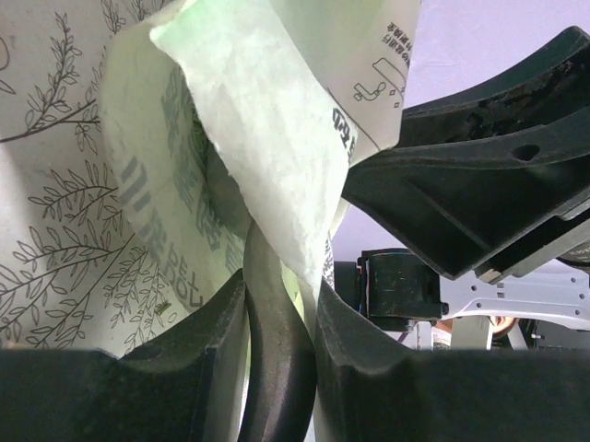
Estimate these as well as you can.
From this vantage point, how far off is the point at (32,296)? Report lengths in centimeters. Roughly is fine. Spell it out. nine centimetres
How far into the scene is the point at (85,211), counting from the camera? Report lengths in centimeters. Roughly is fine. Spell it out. eleven centimetres
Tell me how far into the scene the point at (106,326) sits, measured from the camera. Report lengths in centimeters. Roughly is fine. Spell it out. twelve centimetres
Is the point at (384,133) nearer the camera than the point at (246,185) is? no
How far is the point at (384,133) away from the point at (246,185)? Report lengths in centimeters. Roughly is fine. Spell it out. seven centimetres
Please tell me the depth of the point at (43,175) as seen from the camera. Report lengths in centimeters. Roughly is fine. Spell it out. nine centimetres
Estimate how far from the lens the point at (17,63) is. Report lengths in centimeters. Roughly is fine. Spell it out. nine centimetres
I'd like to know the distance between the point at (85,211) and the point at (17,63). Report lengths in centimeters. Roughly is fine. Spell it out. four centimetres
